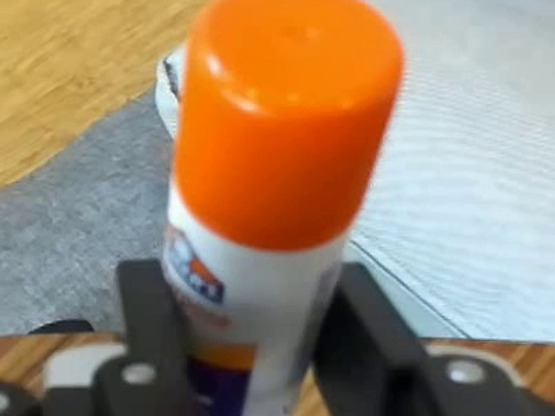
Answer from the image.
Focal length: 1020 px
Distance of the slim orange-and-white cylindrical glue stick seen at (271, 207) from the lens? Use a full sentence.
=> Measured from the camera, the slim orange-and-white cylindrical glue stick seen at (271, 207) is 5 in away.
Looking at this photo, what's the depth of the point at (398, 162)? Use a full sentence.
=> Looking through the camera, the point at (398, 162) is about 27 in away.
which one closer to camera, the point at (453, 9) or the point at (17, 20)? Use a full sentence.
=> In the comparison between the point at (453, 9) and the point at (17, 20), the closer to the camera is the point at (453, 9).
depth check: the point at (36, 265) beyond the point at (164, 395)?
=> Yes.
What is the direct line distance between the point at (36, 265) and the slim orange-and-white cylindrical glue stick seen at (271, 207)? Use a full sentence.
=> Between the point at (36, 265) and the slim orange-and-white cylindrical glue stick seen at (271, 207), the distance is 28 in.
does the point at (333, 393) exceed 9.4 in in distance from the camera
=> No.
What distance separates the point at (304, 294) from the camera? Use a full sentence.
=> The depth at the point at (304, 294) is 6 in.
